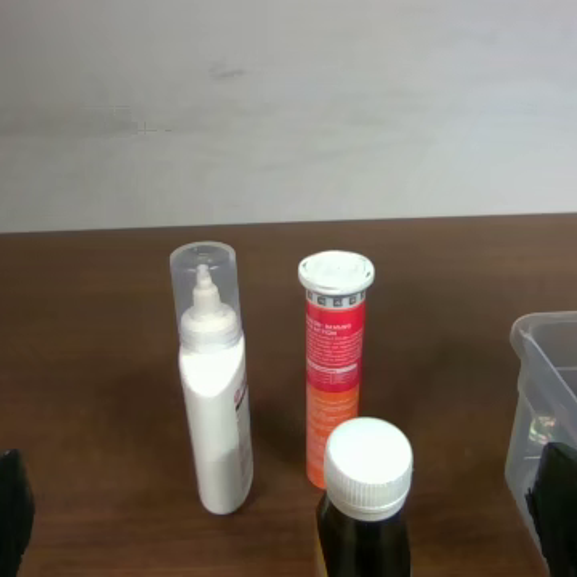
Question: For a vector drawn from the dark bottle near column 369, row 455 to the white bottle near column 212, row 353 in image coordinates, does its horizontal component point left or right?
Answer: Left.

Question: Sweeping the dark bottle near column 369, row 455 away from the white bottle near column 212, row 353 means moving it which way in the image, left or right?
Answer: Right.

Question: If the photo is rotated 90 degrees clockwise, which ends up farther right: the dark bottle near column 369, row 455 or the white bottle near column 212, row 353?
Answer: The white bottle.

